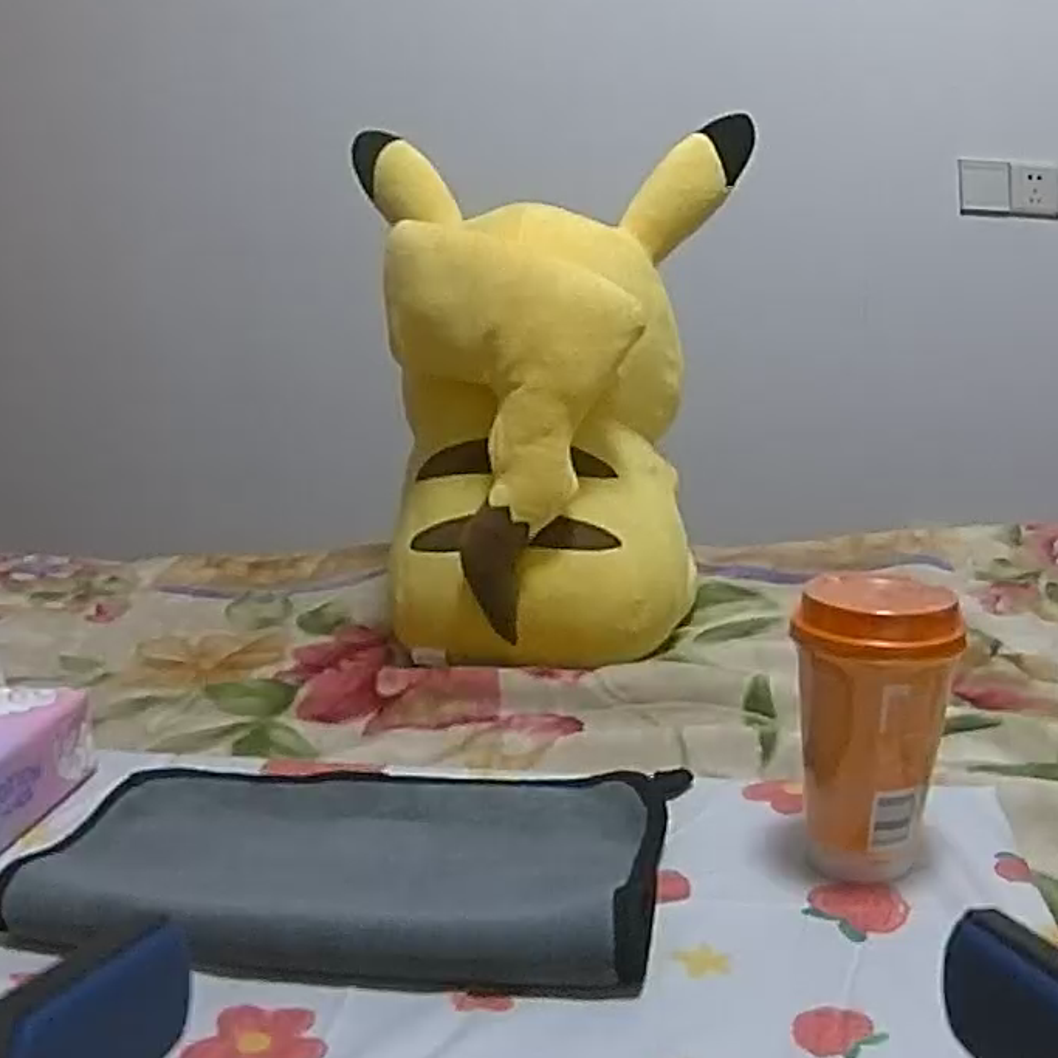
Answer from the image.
Operator: In a mirrored copy of this image, which would be further right, the orange cup or the yellow plush toy?
Robot: the yellow plush toy
Operator: To look directly at the orange cup, should a person sharing the camera's viewpoint turn right or left?
Robot: right
Operator: Suppose a radar at the camera lens pinged once. Would the echo off the orange cup arrive after the echo off the yellow plush toy?
Robot: no
